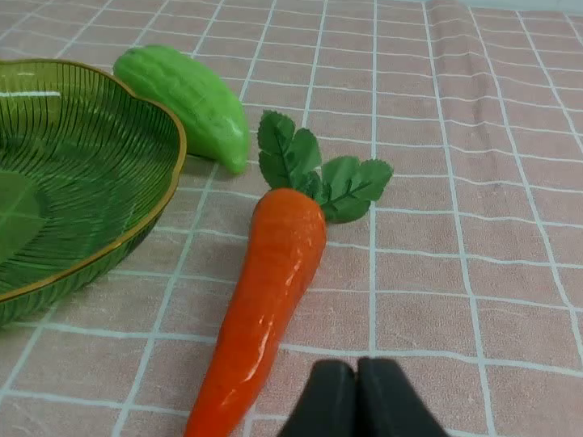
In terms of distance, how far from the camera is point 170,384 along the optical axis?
292mm

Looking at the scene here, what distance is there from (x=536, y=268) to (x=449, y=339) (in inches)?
3.02

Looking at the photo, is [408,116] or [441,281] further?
[408,116]

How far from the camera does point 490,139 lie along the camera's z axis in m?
0.478

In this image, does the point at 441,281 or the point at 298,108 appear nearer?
the point at 441,281

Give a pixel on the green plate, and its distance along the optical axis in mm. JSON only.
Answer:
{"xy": [0, 120], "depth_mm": 436}

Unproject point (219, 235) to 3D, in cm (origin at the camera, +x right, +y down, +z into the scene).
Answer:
(-3.6, 0.9, 37.4)

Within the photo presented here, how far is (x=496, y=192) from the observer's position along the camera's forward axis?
1.389 ft

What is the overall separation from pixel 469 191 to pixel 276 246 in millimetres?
156

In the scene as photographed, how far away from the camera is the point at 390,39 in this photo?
2.021 feet

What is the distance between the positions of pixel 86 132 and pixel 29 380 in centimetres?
18.5

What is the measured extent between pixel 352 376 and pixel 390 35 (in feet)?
1.811

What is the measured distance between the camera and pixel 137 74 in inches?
17.34

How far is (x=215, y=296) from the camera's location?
0.334 meters

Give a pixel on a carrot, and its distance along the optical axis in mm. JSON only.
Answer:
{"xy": [267, 300], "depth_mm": 295}

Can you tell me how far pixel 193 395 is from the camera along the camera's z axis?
28.7cm

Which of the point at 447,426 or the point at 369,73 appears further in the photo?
the point at 369,73

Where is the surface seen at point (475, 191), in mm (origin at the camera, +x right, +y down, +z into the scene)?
(108, -16, 423)

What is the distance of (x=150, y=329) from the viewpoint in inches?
12.43
